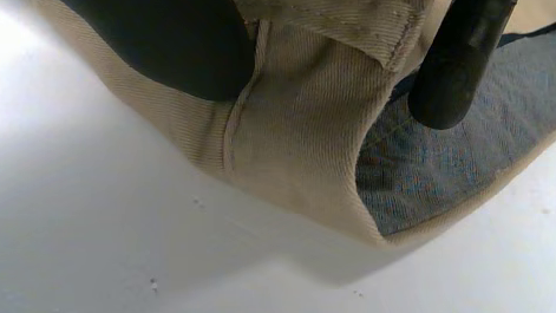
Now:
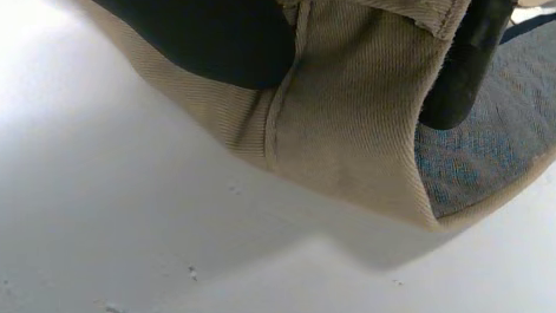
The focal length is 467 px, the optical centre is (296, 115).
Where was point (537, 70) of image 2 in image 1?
[505, 85]
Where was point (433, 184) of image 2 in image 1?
[392, 199]
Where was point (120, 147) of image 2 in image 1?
[86, 162]
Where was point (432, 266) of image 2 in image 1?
[392, 278]
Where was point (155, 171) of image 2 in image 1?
[119, 186]
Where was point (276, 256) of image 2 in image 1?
[237, 269]
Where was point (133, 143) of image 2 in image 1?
[99, 158]
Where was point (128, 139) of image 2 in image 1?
[93, 155]
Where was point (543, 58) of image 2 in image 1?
[511, 73]
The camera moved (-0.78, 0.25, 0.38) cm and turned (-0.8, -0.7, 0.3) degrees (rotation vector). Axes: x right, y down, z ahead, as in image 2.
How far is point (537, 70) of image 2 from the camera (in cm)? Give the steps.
In image 1: (505, 85)
Lens distortion: small
Without the rotation = (505, 85) rotated by (0.8, 0.7, -0.3) degrees = (512, 77)
Parallax in x = 512 - 537 = -25 px
Pixels from centre = 512 - 296 = 216 px
Depth = (focal length * move right - pixels from centre * move ahead) / parallax = (467 * (-0.78) - 216 * 0.38) / (-25) = (-364.26 - 82.08) / (-25) = -446.34 / (-25) = 17.9 cm
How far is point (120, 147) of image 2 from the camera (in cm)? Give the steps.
In image 1: (86, 162)
Lens distortion: small
Without the rotation = (86, 162) rotated by (0.8, 0.7, -0.3) degrees = (93, 156)
Parallax in x = 93 - 120 = -27 px
Pixels from centre = 93 - 296 = -203 px
Depth = (focal length * move right - pixels from centre * move ahead) / parallax = (467 * (-0.78) - (-203) * 0.38) / (-27) = (-364.26 - (-77.14)) / (-27) = -287.12 / (-27) = 10.6 cm
